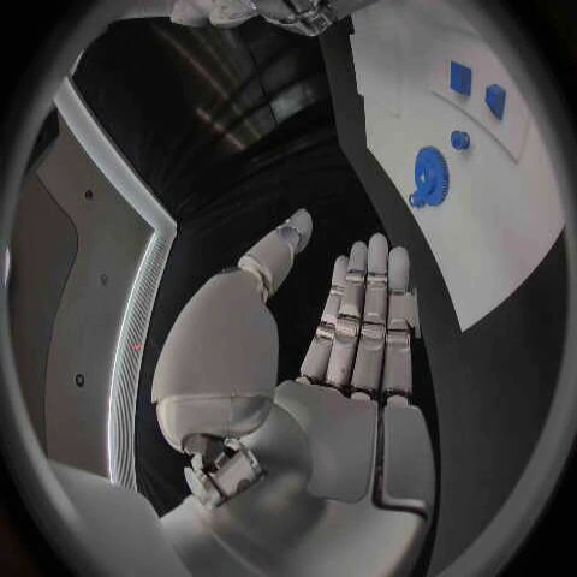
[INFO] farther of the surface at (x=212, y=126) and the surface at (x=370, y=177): the surface at (x=212, y=126)
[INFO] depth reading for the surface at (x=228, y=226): 107.4 cm
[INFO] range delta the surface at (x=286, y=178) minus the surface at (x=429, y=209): 88.4 cm
